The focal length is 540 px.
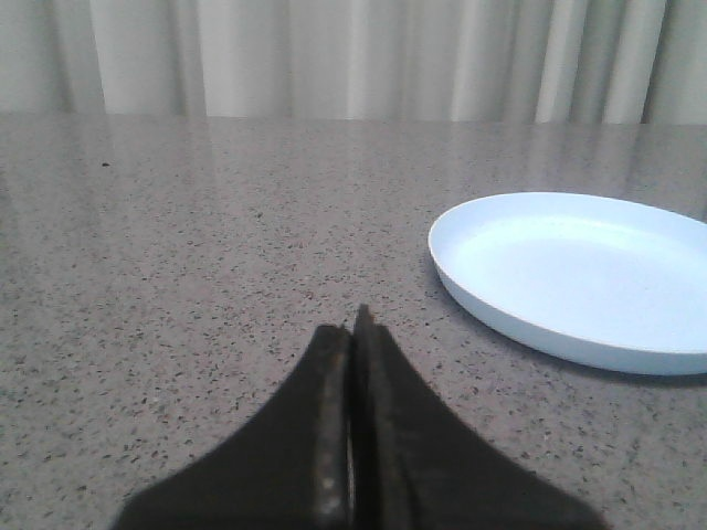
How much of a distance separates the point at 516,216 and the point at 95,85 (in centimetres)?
55.6

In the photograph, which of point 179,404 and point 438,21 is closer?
point 179,404

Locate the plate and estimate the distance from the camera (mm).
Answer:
(576, 277), 315 mm

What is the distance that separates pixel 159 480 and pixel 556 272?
238 mm

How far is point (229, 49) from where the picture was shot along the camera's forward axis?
0.649m

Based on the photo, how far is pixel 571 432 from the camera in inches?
8.09

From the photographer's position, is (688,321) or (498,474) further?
(688,321)

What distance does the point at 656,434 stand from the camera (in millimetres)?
205

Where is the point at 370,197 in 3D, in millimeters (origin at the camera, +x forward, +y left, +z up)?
(433, -13, 35)

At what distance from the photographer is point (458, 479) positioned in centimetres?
6.2

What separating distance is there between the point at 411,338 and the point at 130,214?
240 millimetres

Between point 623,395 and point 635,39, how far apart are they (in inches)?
22.24

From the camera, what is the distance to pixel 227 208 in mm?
406

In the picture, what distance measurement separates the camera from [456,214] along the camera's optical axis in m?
0.353

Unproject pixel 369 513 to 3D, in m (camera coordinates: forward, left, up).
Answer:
(0.078, -0.002, -0.039)

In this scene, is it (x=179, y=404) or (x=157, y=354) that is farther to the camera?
(x=157, y=354)

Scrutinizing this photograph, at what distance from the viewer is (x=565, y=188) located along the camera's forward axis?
46.1cm

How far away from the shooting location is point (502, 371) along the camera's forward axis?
23.7 centimetres
